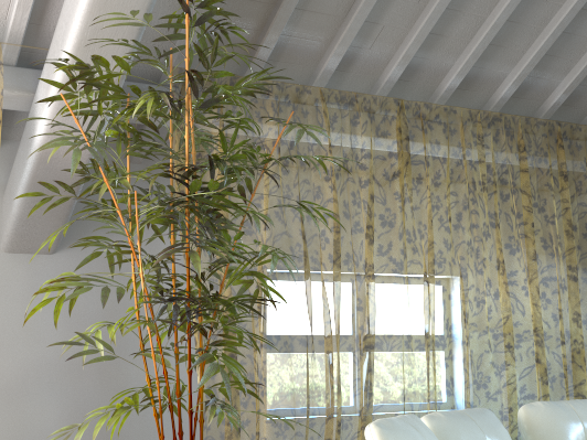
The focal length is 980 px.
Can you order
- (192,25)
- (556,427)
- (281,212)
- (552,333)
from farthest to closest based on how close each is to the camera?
1. (552,333)
2. (281,212)
3. (192,25)
4. (556,427)

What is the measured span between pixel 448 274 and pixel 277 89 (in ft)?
9.23

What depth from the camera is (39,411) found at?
5616mm

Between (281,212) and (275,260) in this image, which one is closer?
(275,260)

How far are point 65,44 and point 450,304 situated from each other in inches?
272

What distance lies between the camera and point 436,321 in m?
10.8

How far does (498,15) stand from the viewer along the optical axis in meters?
5.55

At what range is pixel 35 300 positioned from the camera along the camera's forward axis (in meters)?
5.70

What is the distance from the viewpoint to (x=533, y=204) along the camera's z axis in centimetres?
1139

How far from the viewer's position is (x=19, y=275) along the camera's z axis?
18.6 feet

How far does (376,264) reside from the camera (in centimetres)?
1090

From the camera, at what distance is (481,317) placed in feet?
35.2

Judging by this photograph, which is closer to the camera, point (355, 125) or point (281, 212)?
point (281, 212)

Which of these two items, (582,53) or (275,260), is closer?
(275,260)

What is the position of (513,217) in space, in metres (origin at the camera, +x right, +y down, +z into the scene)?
(2.23, -0.02, 9.78)

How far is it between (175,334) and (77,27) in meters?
1.44

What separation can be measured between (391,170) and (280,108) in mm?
1411

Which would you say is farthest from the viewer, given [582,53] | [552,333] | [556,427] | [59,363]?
[552,333]

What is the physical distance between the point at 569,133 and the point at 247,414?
15.7 feet

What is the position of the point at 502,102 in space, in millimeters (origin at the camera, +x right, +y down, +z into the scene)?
(1357, -766, 6238)

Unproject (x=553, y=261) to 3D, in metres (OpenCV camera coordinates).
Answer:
(3.02, 0.49, 11.20)

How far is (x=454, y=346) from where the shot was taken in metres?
10.7

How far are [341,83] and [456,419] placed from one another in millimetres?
2876
